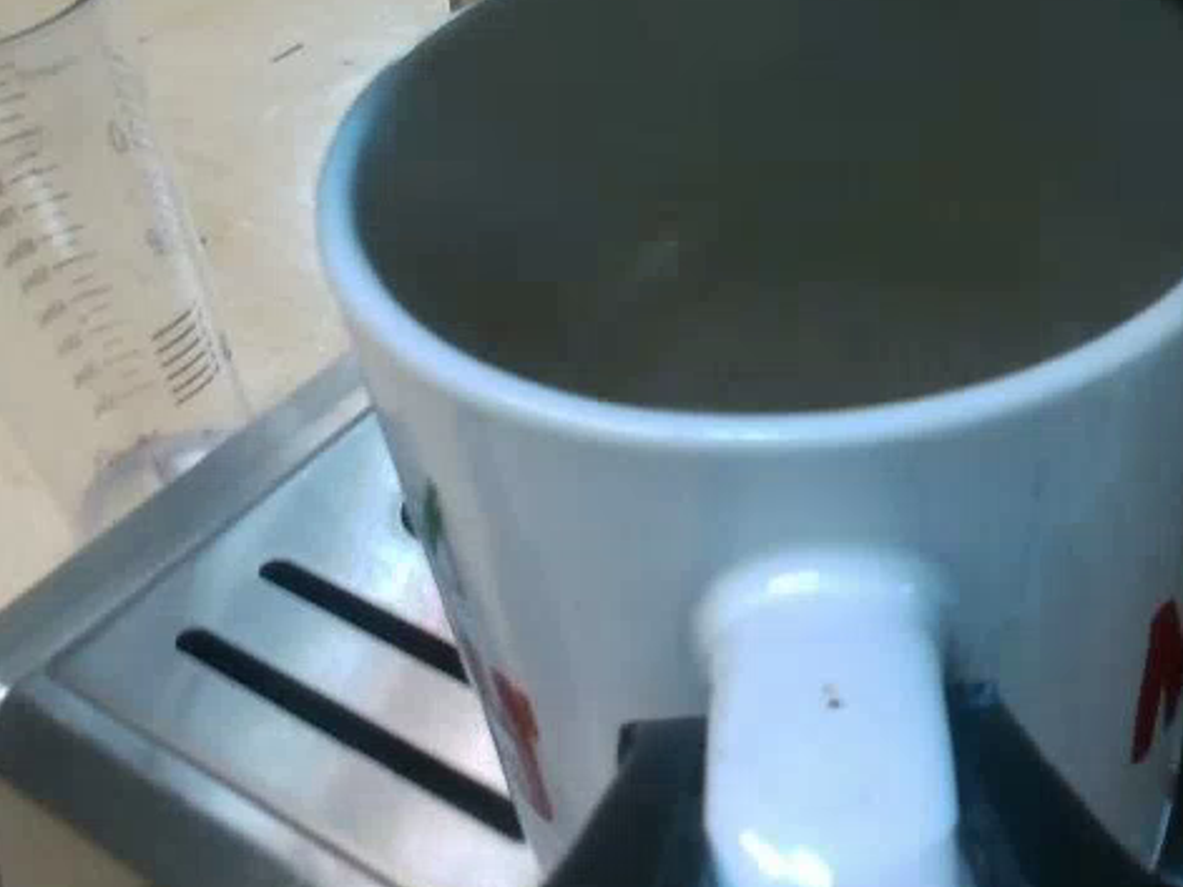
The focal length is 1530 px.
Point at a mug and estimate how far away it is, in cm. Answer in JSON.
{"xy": [802, 285], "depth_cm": 18.5}
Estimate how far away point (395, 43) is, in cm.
48.3
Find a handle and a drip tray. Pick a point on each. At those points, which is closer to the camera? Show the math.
Handle: at (830, 770), depth ≈ 9.7 cm
Drip tray: at (259, 843), depth ≈ 19.6 cm
Comparison: 9.7 < 19.6
Closer: handle
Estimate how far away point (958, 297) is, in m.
0.179
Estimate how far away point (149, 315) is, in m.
0.282
